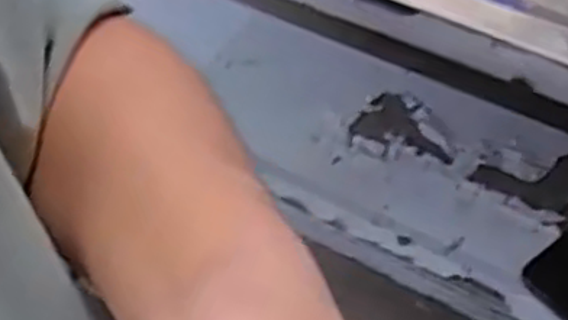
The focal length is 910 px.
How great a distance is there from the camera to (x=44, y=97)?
34.3 centimetres

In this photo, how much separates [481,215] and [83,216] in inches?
17.22

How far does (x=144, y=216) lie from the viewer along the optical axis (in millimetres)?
298

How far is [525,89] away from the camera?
17.40 inches

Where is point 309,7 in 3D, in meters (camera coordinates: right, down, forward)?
(0.014, -0.085, 0.503)

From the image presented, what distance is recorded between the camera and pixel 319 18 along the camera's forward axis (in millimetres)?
506

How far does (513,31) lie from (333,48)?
339 millimetres

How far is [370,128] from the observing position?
75.4 cm

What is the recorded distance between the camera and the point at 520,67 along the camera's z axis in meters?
0.431

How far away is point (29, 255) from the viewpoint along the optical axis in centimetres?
30.7

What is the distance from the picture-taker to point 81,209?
312mm

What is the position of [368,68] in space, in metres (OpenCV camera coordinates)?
(0.073, -0.078, 0.773)

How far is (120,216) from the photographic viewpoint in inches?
11.93

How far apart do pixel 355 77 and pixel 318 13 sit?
275 mm

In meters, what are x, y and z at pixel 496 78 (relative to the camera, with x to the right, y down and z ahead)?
(0.107, -0.041, 0.448)

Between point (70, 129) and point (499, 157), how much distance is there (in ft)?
1.541

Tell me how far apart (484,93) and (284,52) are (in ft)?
1.123
